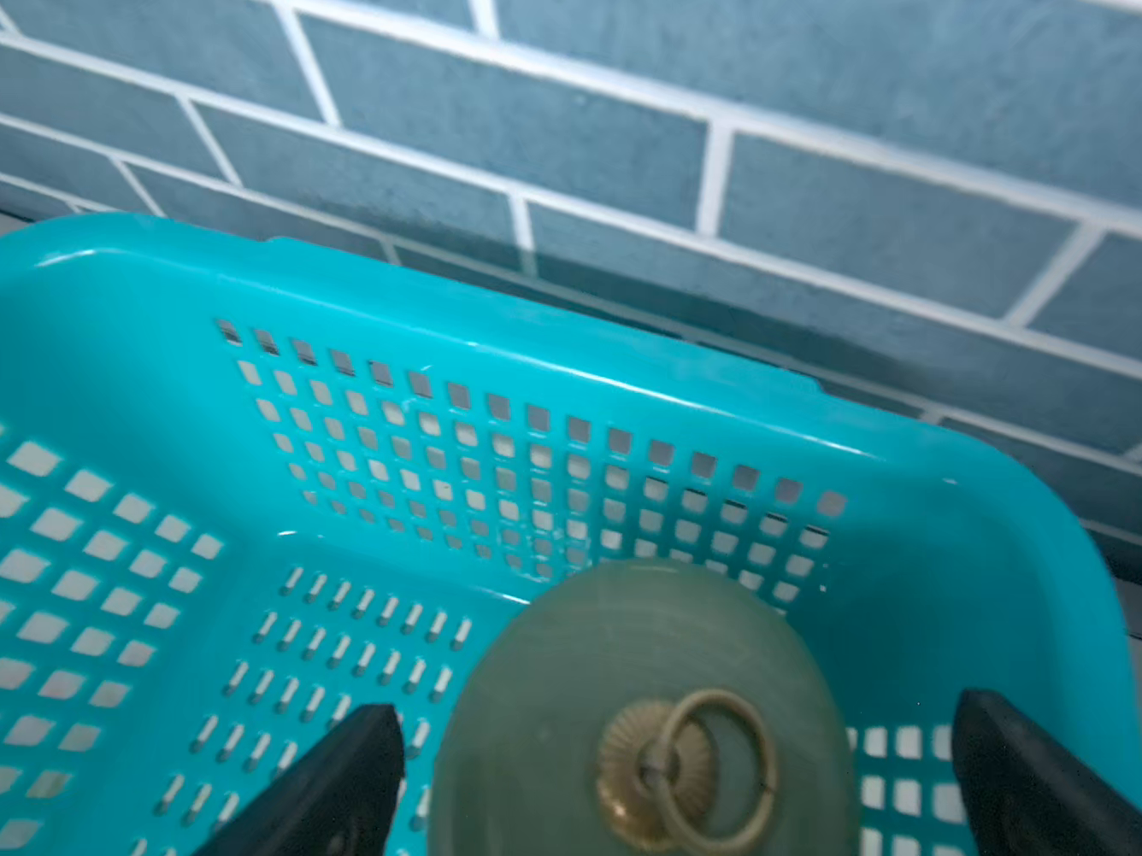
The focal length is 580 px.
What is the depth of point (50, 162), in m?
0.261
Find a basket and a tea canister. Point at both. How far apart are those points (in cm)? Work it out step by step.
Basket: at (98, 285), depth ~ 14.2 cm
Tea canister: at (631, 651), depth ~ 11.7 cm
Gap across the image ~ 15.2 cm
Depth gap = 14.2 - 11.7 = 2.5 cm
Straight-line distance = sqrt(gap across the image**2 + depth gap**2) = sqrt(15.2**2 + 2.5**2) = 15.4 cm
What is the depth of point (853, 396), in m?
0.213
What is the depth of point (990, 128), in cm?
13.0
